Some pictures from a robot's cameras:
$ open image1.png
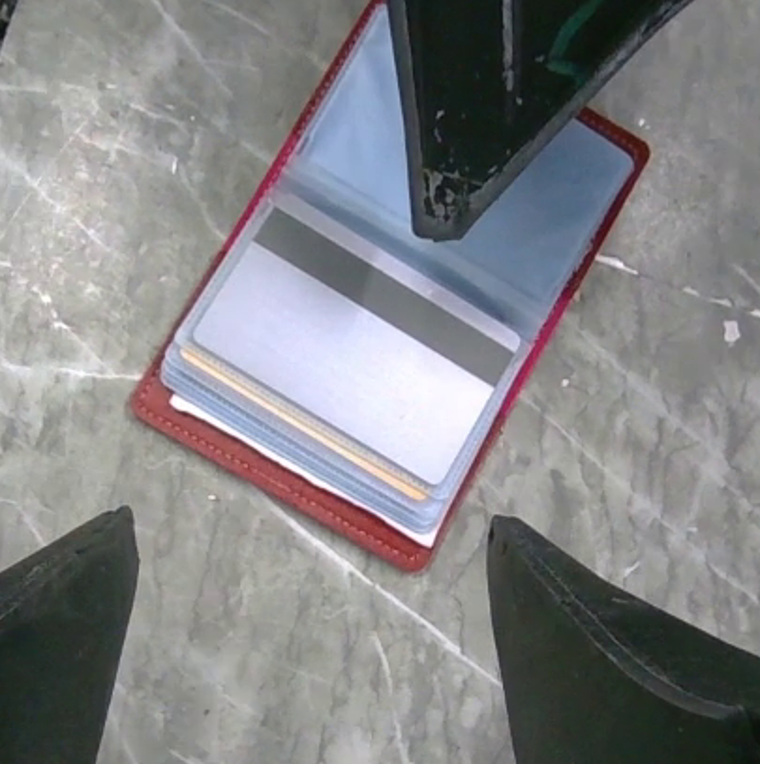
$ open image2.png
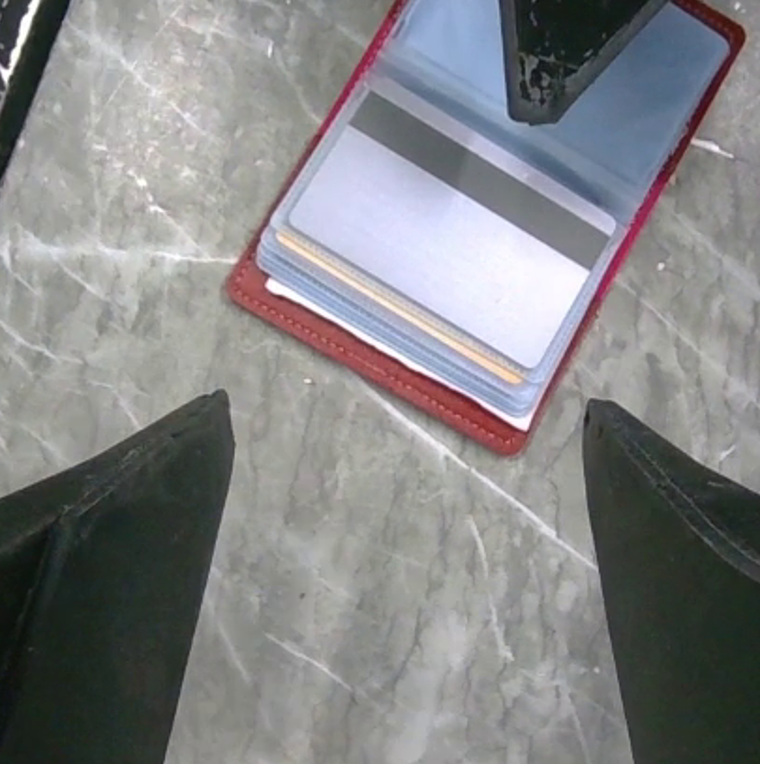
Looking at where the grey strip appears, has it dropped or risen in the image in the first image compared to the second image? dropped
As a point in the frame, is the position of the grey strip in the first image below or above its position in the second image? below
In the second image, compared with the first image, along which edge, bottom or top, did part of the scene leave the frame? top
